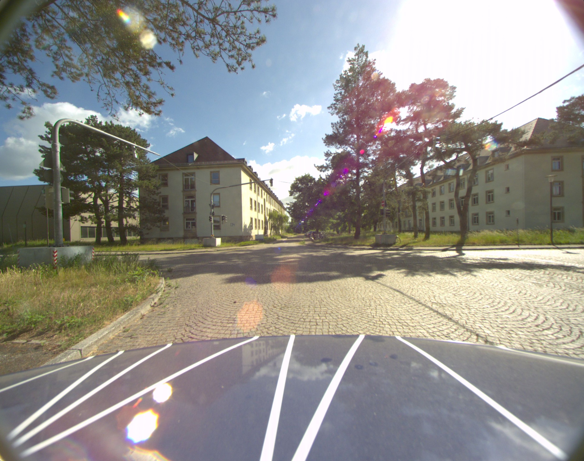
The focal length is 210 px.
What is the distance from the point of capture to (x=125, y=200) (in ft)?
92.7

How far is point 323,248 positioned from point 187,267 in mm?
12866

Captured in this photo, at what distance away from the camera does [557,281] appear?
6490 millimetres

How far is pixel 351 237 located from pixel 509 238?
15.3 m

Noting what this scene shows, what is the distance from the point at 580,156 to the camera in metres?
28.0

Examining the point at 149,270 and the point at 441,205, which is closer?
the point at 149,270

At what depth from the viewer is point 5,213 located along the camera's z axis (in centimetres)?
3431

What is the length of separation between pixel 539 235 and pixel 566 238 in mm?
1449

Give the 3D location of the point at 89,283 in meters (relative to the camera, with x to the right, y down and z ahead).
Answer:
(-5.93, 1.47, 5.98)

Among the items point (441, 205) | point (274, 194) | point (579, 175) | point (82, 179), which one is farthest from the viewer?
point (274, 194)

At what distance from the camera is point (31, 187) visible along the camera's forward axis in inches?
1336

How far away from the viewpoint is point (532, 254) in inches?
489

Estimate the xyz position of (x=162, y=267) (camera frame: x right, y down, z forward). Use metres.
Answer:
(-6.40, 1.72, 10.03)

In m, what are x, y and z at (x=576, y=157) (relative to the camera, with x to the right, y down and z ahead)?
(38.80, -10.32, 28.06)

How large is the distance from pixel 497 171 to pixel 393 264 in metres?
37.4

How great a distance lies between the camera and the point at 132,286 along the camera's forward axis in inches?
220

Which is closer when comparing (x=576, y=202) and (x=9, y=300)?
(x=9, y=300)

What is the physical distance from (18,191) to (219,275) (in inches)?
1989

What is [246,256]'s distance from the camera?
14.3m

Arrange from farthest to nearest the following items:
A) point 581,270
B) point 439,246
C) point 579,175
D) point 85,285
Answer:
point 579,175 → point 439,246 → point 581,270 → point 85,285

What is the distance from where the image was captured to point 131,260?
29.0 ft

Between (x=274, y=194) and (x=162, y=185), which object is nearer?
(x=162, y=185)

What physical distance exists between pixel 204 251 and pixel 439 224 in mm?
50303
